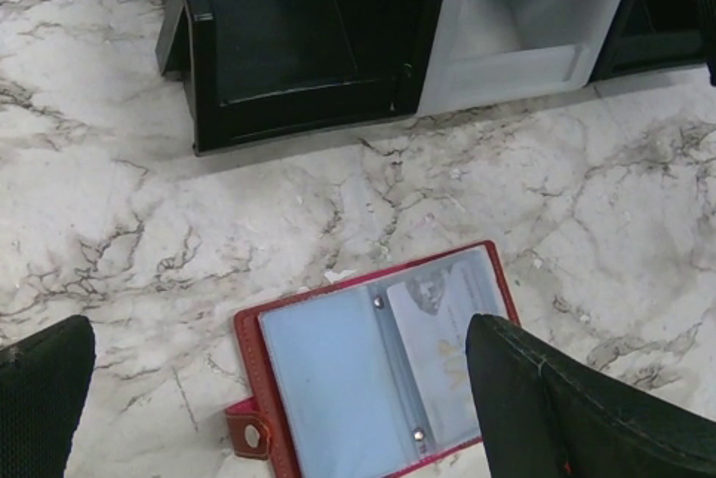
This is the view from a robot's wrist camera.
### Is rightward gripper motion going to take it toward the card holder @ (x=359, y=411)?
Yes.

### Picture the gripper moving 0.1 metres forward the way it points: would its fingertips end up past the card holder @ (x=359, y=411)?
Yes.

